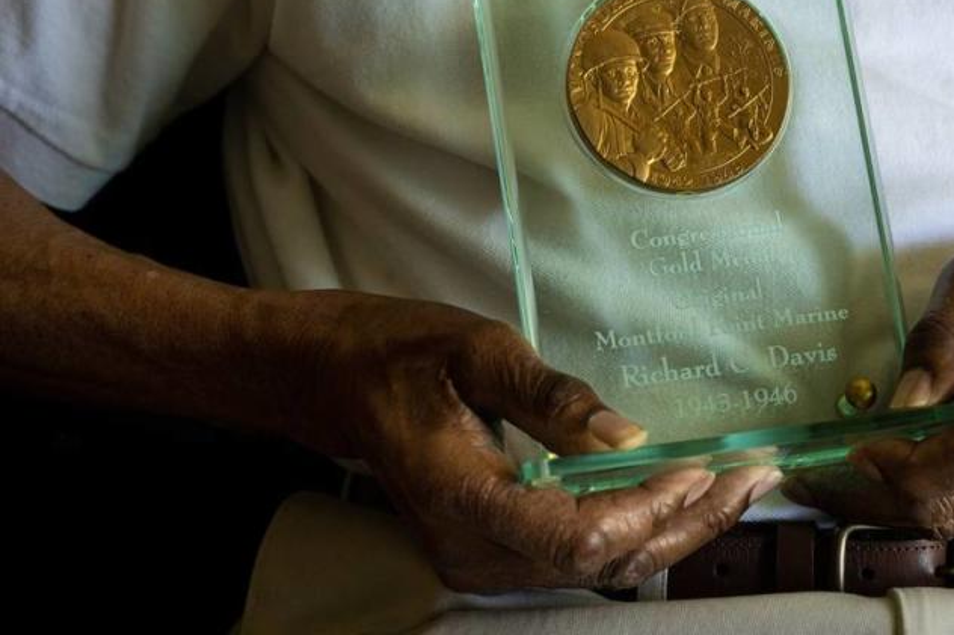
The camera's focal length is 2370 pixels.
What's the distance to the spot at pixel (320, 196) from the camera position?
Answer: approx. 909 mm
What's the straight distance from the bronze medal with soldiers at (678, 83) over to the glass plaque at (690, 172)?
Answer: approx. 30 mm
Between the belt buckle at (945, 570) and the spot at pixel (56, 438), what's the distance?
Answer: approx. 357 mm
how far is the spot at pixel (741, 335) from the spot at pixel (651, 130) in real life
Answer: approx. 74 mm
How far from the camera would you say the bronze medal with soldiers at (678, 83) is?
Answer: approx. 786 mm
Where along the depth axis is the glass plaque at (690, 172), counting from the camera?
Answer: approx. 787 mm
